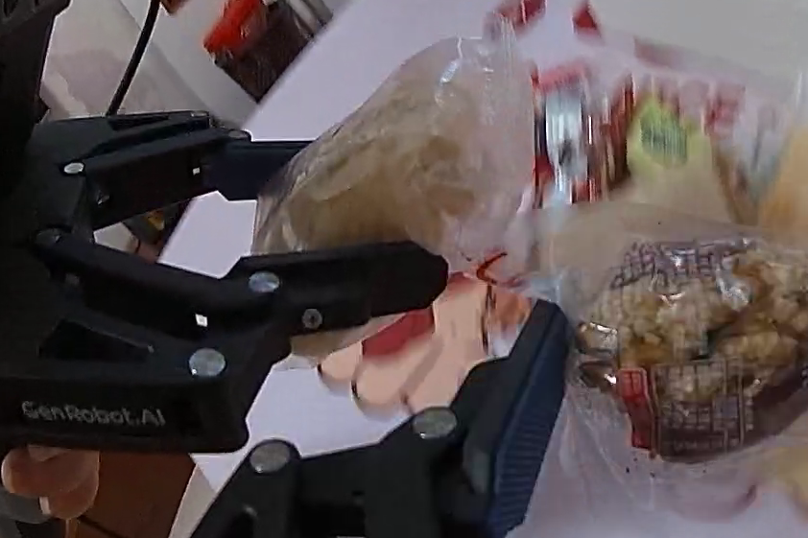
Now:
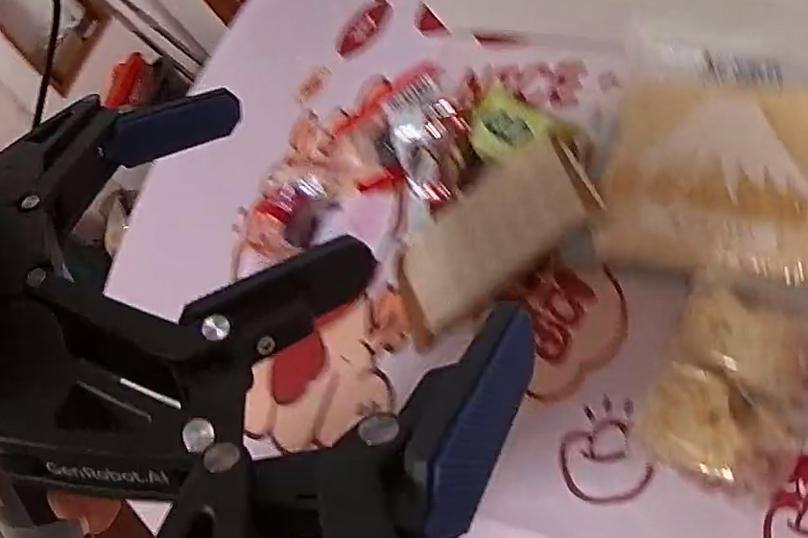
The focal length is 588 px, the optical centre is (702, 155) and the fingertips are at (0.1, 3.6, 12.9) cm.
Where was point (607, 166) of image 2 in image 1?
[764, 197]
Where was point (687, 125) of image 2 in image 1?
out of view
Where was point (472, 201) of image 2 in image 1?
[619, 205]
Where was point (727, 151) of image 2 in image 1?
out of view
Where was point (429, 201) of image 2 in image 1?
[574, 197]
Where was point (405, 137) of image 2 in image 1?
[558, 128]
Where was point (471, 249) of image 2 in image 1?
[615, 251]
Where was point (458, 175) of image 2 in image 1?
[608, 176]
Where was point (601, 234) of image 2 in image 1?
[749, 261]
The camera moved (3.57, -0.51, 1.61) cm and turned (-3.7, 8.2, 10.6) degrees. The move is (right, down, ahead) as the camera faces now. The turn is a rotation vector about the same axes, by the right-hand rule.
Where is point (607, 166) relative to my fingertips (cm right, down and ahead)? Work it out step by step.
In image 1: (764, 197)
Lens distortion: small
Corrected for the turn = (764, 197) rotated by (3.7, -8.2, -10.6) degrees = (683, 155)
Disparity in x = 683 - 607 = 76 px
Pixels from centre = 683 - 702 = -19 px
Depth = (focal length * move right - pixels from centre * move ahead) / disparity = (588 * 3.57 - (-19) * 1.61) / 76 = (2099.16 - (-30.59)) / 76 = 2129.75 / 76 = 28.0 cm
Right of the camera = (x - centre x) * depth / focal length = (607 - 702) * 28.0 / 588 = -4.5 cm
Down from the camera = (y - centre y) * depth / focal length = (166 - 155) * 28.0 / 588 = 0.5 cm
Offset = (right, down, depth) - fingertips = (-4.5, 0.5, 28.0) - (0.1, 3.6, 12.9) = (-4.6, -3.1, 15.1) cm
Between the fingers? no
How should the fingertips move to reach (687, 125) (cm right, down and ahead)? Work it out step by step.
In image 1: out of view, so can't triangulate
Depth by eye: about 27.0 cm
Right of the camera = (x - centre x) * depth / focal length = (687 - 702) * 27.0 / 588 = -0.7 cm
Down from the camera = (y - centre y) * depth / focal length = (125 - 155) * 27.0 / 588 = -1.4 cm
Offset = (right, down, depth) - fingertips = (-0.7, -1.4, 27.0) - (0.1, 3.6, 12.9) = (-0.8, -5.0, 14.1) cm
Between the fingers? no
